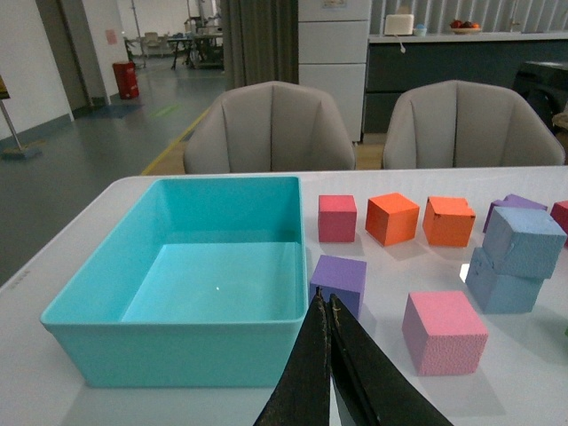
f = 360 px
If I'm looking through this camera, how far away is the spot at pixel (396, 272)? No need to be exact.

It's roughly 20 in from the lens.

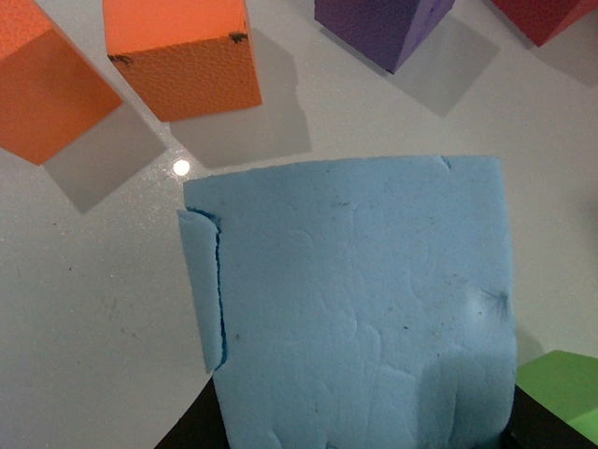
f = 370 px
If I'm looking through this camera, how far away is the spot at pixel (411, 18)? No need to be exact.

It's roughly 7 in from the lens.

